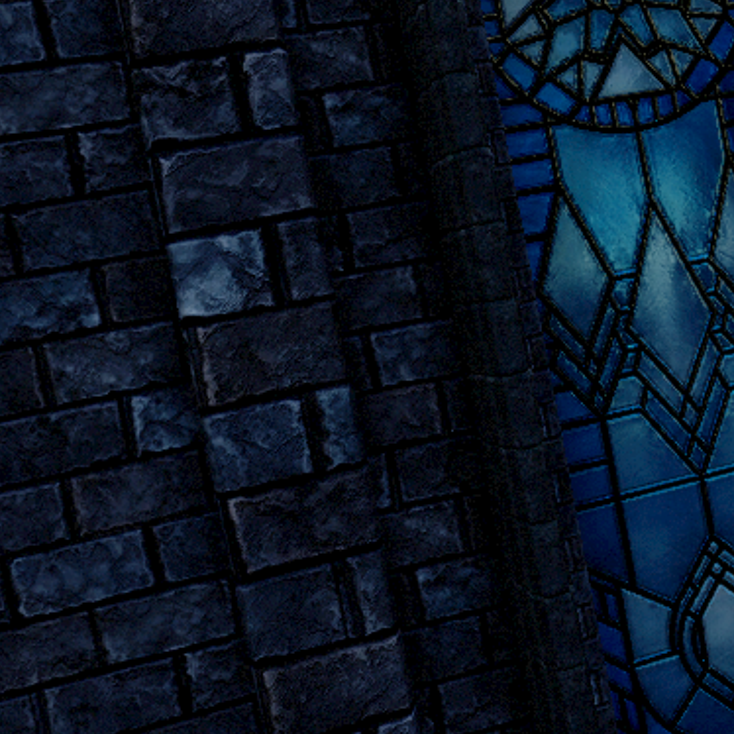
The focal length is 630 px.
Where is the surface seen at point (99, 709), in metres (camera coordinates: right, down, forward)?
(-0.74, 0.94, 1.90)

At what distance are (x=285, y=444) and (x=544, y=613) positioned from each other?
0.83 m

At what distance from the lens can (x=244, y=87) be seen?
170 cm

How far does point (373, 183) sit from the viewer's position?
5.98 feet

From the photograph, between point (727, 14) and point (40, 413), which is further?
point (727, 14)

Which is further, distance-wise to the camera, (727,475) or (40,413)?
(727,475)

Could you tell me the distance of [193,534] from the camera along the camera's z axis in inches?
73.9

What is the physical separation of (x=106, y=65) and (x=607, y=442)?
2.11 meters

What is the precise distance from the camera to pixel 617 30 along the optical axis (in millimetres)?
2240

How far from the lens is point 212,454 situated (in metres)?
1.80

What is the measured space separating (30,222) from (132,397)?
1.83 feet

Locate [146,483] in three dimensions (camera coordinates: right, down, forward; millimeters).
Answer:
(-618, 319, 1850)

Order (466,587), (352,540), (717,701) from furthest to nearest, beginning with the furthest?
1. (717,701)
2. (466,587)
3. (352,540)

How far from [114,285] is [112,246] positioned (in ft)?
0.36

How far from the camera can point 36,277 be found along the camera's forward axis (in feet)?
5.79

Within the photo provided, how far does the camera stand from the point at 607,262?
7.63 ft

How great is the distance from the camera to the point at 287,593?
1.85m

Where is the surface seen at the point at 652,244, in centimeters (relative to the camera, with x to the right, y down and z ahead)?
(111, -48, 234)

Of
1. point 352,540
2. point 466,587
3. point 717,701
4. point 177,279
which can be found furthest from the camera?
point 717,701

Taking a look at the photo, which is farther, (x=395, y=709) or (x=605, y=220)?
(x=605, y=220)

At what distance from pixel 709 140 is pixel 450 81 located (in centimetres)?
138

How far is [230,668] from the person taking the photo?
1928 millimetres

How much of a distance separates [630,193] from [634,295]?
39 cm
